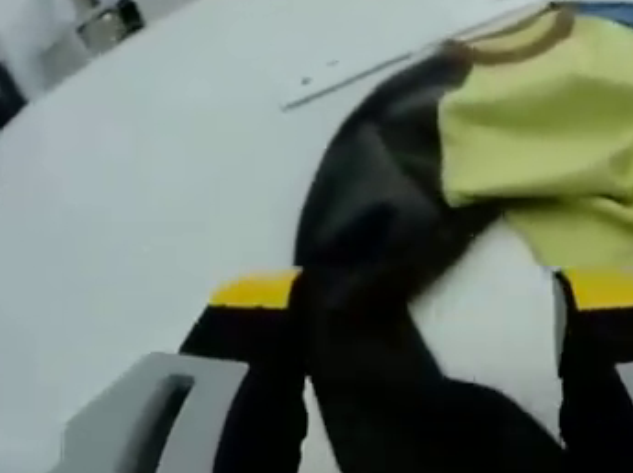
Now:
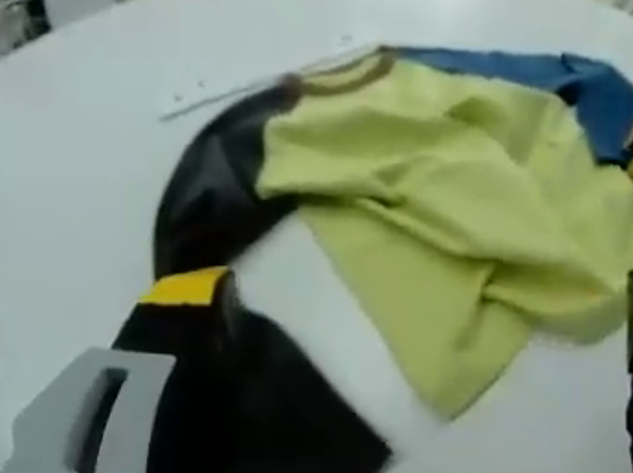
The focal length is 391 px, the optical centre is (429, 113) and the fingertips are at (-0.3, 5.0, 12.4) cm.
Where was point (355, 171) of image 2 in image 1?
[572, 160]
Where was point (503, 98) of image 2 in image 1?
out of view
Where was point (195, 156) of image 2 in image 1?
[345, 152]
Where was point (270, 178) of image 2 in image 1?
[459, 178]
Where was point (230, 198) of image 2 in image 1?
[408, 210]
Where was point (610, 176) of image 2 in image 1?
out of view
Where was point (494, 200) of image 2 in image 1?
out of view
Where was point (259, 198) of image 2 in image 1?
[449, 207]
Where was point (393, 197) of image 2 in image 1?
[629, 191]
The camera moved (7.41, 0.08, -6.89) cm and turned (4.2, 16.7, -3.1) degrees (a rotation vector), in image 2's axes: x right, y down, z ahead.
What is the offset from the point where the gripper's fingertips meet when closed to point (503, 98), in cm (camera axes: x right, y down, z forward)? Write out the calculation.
In image 1: out of view, so can't triangulate
Depth ≈ 34.4 cm
Right of the camera = (x - centre x) * depth / focal length = (503 - 429) * 34.4 / 391 = 6.5 cm
Down from the camera = (y - centre y) * depth / focal length = (98 - 113) * 34.4 / 391 = -1.3 cm
Offset = (right, down, depth) - fingertips = (6.5, -1.3, 34.4) - (-0.3, 5.0, 12.4) = (6.8, -6.3, 22.0) cm
If I closed now, would that point be between the fingertips? no
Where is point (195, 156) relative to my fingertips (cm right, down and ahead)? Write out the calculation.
In image 1: (345, 152)
Lens distortion: too large to triangulate
Depth ≈ 28.7 cm
Right of the camera ≈ -19.8 cm
Down from the camera ≈ 3.7 cm
Offset = (right, down, depth) - fingertips = (-19.8, 3.7, 28.7) - (-0.3, 5.0, 12.4) = (-19.5, -1.3, 16.3) cm
If I closed now, would that point be between the fingertips? no
